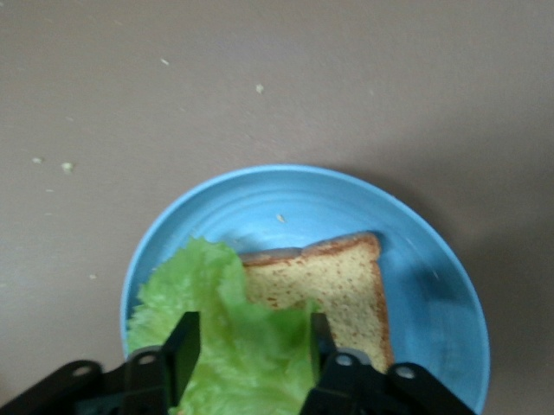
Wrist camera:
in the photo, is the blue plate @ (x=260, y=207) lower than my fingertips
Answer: nope
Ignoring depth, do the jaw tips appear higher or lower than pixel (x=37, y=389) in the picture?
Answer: higher
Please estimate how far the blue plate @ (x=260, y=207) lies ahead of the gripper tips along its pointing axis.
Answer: 3.3 cm
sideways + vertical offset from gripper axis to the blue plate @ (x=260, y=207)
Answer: right 0.1 cm, then up 5.7 cm
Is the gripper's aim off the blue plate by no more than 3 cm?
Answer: nope
